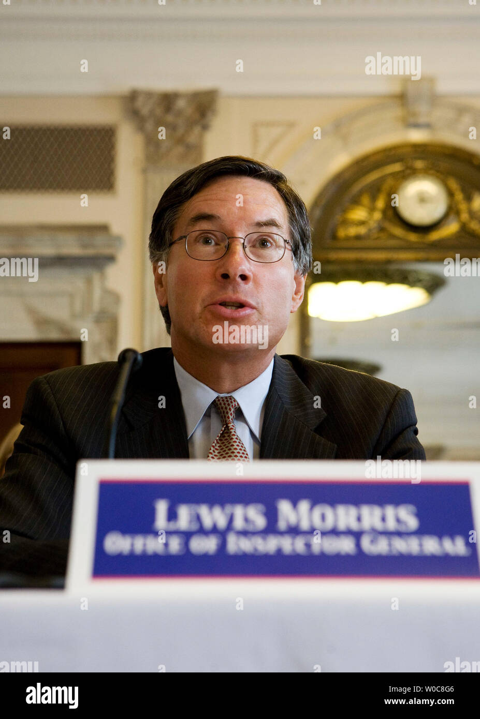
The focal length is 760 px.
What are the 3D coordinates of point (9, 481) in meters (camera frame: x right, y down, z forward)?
(-0.44, 0.23, 1.44)

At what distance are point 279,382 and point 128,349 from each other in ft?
2.08

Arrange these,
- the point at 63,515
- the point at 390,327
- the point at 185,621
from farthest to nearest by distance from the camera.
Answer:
the point at 390,327 → the point at 63,515 → the point at 185,621

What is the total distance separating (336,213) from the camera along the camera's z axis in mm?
5656

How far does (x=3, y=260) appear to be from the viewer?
569 cm

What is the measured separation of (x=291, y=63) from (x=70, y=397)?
471cm

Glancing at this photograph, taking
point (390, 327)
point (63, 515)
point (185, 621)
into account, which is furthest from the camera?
point (390, 327)

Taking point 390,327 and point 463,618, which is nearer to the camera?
point 463,618

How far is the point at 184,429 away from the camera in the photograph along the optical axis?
1.54 metres

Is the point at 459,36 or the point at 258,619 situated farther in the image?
the point at 459,36

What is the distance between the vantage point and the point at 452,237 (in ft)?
18.3

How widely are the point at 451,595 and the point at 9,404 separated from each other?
526cm

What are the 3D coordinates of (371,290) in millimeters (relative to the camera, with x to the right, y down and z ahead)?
(947, -496, 5469)

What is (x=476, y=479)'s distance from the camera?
0.82 meters

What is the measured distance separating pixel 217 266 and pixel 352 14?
15.0ft

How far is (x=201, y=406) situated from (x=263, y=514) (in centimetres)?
83

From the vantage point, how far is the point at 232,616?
676mm

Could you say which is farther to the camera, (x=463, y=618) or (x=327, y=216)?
(x=327, y=216)

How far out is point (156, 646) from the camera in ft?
2.19

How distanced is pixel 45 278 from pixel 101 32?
1.87 meters

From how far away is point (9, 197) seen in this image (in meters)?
5.68

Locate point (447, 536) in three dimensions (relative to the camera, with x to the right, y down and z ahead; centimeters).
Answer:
(21, 18, 78)

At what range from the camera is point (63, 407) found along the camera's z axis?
1563 millimetres
